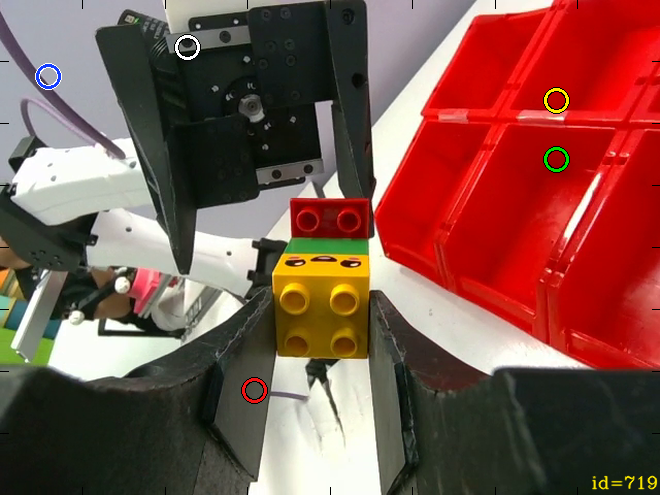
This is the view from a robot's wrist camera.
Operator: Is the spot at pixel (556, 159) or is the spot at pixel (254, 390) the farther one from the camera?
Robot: The spot at pixel (556, 159).
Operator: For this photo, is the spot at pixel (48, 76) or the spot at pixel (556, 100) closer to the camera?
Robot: The spot at pixel (556, 100).
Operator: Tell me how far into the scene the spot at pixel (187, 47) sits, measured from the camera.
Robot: 21.3 cm.
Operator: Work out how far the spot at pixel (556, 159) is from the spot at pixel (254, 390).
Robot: 39.0 cm.
